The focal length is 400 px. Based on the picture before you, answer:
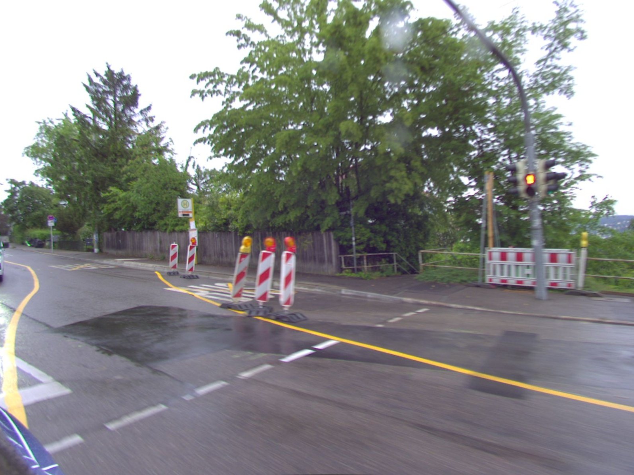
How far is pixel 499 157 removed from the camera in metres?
12.4

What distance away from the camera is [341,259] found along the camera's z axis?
1475cm

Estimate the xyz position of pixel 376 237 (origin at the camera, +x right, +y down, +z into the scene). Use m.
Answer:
(2.35, -0.01, 15.46)

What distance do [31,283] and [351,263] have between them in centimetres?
1154

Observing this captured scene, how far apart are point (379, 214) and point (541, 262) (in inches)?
321

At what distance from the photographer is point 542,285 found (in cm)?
1000

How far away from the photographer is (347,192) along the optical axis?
15952mm

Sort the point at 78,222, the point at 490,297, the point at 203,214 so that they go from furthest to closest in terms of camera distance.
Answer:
the point at 78,222
the point at 203,214
the point at 490,297

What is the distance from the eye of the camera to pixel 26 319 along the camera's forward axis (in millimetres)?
8494

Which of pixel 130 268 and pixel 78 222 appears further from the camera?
pixel 78 222

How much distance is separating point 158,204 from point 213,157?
7.61 metres

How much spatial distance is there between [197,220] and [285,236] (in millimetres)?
7697

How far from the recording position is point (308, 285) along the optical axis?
40.6 feet

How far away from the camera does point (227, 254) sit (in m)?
19.4

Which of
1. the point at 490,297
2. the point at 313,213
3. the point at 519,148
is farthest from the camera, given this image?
the point at 313,213

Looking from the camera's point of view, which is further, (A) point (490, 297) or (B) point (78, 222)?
(B) point (78, 222)

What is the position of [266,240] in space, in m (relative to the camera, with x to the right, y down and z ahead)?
(-2.21, 0.13, 17.33)

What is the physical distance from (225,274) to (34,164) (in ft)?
120

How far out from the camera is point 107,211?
26720 mm

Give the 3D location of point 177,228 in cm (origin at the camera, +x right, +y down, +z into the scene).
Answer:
(-772, -45, 2228)

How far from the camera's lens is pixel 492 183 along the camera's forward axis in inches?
487

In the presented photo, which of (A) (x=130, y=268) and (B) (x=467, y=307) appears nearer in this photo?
(B) (x=467, y=307)

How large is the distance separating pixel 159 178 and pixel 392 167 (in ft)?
49.4
